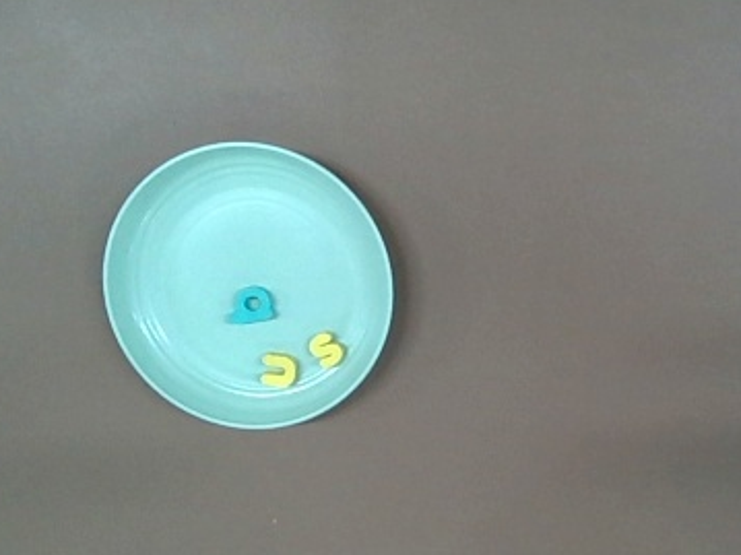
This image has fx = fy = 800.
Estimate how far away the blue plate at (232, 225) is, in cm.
53.5
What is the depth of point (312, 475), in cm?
60.0
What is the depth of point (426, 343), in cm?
57.7
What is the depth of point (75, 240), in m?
0.56
